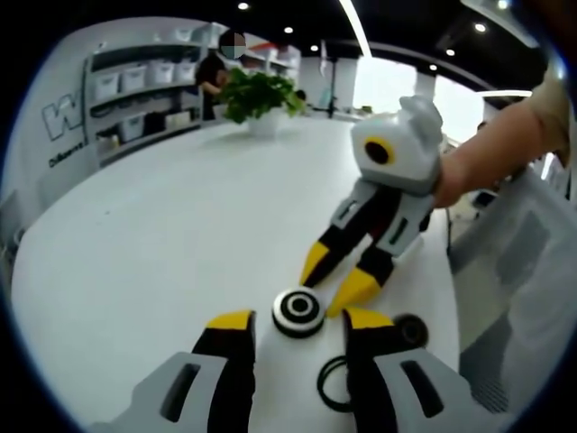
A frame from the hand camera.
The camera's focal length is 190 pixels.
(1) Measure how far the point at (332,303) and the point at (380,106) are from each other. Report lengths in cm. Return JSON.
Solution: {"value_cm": 520.2}
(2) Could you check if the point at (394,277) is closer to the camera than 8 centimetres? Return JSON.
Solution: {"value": false}
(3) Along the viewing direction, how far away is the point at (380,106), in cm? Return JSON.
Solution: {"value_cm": 384.9}
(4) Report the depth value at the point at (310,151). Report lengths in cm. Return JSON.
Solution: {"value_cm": 56.6}
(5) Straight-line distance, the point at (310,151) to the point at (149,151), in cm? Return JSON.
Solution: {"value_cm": 73.6}
